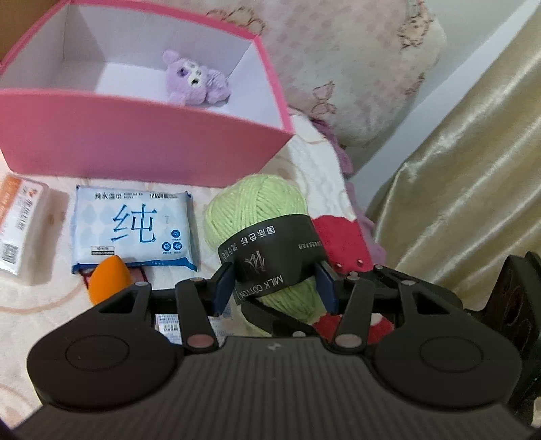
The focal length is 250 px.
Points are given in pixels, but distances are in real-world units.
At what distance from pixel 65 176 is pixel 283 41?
358 millimetres

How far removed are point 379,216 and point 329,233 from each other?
331mm

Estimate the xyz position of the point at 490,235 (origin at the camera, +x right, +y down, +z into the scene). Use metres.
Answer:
(0.572, 0.057, 0.482)

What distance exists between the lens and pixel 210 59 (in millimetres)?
326

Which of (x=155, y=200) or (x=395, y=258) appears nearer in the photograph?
(x=155, y=200)

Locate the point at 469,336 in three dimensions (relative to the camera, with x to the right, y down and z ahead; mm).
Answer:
(59, 37, 52)

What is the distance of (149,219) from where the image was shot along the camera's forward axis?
0.700 feet

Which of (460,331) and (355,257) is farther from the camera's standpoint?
(355,257)

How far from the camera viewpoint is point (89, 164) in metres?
0.197

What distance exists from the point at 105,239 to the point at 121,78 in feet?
0.785

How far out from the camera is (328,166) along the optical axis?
425mm

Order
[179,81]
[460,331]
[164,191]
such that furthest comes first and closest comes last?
1. [179,81]
2. [164,191]
3. [460,331]

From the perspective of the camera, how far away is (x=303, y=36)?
33.3 cm

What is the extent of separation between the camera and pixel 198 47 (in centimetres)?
30.2

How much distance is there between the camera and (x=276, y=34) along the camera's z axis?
1.061 feet

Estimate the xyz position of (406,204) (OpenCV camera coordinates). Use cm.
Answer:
(35.8, -2.4, 61.8)

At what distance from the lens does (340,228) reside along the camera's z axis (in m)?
0.378

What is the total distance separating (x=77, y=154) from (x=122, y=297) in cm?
18.2

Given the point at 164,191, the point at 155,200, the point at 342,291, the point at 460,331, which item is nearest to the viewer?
the point at 460,331

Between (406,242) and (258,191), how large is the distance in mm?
660

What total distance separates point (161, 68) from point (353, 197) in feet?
1.279

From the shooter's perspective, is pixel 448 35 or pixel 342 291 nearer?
pixel 342 291

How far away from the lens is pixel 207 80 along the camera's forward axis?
12.58 inches
